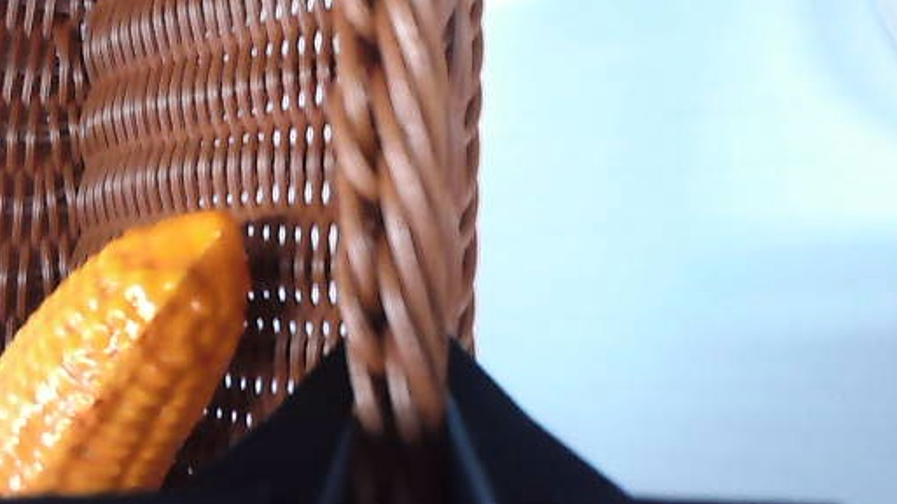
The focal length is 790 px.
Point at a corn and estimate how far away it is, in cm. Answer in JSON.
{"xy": [104, 370], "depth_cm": 15.8}
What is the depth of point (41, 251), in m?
0.235
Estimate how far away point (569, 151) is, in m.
0.365
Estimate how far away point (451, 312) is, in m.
0.109
